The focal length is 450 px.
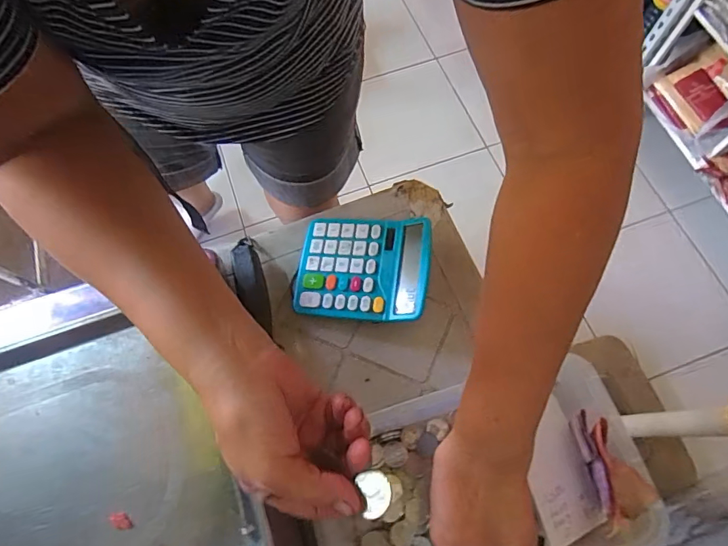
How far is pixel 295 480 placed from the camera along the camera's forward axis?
10.39 inches

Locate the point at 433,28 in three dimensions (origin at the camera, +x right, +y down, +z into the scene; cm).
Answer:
(20.8, -72.8, 131.6)

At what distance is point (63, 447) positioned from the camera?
363 millimetres

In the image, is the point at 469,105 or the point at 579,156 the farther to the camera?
the point at 469,105

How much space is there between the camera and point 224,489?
0.345 metres

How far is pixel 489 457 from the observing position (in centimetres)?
32.7

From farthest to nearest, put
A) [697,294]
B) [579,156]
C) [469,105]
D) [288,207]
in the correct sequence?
1. [469,105]
2. [697,294]
3. [288,207]
4. [579,156]

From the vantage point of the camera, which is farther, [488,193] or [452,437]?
[488,193]

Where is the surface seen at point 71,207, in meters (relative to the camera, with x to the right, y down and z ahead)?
(-0.190, -0.043, 0.291)

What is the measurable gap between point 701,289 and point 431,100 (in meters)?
0.929

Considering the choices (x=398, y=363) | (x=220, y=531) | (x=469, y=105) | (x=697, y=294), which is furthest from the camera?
(x=469, y=105)

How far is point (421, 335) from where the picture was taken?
0.490 meters

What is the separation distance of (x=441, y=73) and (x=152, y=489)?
1.375 metres

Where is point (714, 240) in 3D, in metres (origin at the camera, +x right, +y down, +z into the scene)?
(0.954, -0.090, 1.211)

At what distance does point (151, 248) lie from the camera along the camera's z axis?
0.994ft

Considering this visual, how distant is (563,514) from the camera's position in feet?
1.231

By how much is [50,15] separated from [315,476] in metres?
0.299

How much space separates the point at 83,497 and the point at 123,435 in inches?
1.95

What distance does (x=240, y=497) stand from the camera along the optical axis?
1.120 feet

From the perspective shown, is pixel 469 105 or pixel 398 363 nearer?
pixel 398 363

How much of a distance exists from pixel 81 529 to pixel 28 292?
978 millimetres

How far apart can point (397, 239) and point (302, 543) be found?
1.016 feet

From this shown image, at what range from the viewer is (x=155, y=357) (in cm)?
38.1
